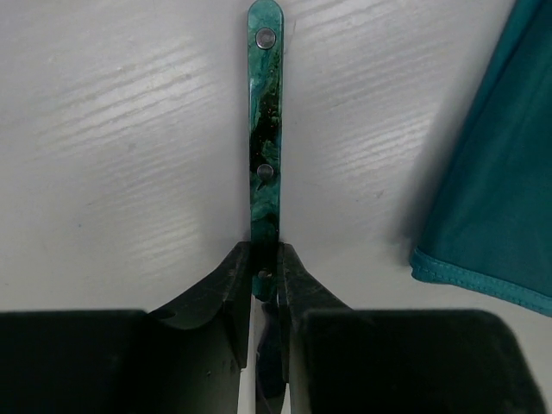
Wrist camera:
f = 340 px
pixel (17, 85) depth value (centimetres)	11.8
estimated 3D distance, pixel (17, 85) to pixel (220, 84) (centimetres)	7.1
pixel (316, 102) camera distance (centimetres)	13.0
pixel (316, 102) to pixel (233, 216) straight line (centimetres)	5.8
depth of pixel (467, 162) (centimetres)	13.3
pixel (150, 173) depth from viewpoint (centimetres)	13.5
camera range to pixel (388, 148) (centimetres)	14.0
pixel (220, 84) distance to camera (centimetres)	12.4
